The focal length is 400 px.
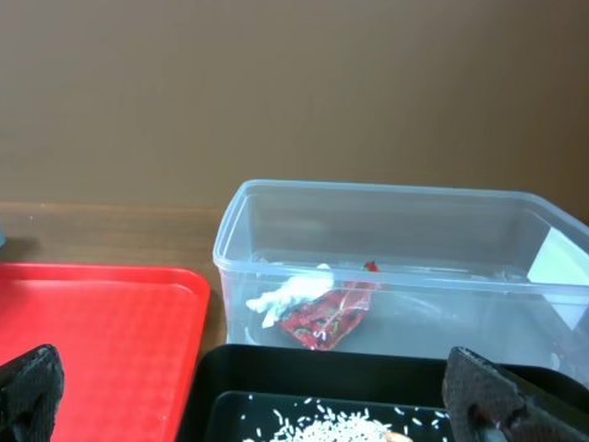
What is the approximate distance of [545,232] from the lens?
40.8cm

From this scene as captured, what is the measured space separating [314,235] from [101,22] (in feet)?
1.32

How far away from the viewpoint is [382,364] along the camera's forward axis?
0.995 ft

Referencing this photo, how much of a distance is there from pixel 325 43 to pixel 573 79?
0.32 m

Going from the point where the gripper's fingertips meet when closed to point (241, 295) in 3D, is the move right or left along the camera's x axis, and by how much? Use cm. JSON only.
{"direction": "left", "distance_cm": 3.1}

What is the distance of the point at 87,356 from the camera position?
33.1 cm

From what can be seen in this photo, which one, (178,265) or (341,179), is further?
(341,179)

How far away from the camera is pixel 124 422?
0.28 meters

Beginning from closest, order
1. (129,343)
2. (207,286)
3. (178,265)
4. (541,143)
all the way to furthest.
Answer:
(129,343) < (207,286) < (178,265) < (541,143)

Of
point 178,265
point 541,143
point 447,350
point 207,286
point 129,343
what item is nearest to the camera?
point 447,350

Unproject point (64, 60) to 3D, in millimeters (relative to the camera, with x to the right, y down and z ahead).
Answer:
(-325, -227, 527)

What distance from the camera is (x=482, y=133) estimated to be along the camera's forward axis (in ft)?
1.90

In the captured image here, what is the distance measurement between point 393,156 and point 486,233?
0.19 m

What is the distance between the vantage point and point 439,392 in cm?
30.9

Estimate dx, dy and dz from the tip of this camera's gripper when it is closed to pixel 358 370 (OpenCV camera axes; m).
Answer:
(0.058, 0.078, 0.212)

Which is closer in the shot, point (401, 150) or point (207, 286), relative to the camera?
point (207, 286)

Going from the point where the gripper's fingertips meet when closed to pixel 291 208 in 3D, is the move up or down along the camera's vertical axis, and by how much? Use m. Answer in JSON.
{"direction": "up", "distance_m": 0.049}

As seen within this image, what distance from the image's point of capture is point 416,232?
0.46 m

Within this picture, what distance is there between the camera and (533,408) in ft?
0.23

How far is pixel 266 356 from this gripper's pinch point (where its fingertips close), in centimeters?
22.1

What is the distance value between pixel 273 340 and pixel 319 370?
47 mm

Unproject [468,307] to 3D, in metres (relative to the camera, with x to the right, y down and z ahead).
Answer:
(0.122, 0.061, 0.295)

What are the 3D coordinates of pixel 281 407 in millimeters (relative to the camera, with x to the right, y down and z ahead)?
(-10, 142, 303)

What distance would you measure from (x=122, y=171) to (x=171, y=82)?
16.1 centimetres

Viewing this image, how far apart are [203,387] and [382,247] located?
0.26 m

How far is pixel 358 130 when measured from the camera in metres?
0.58
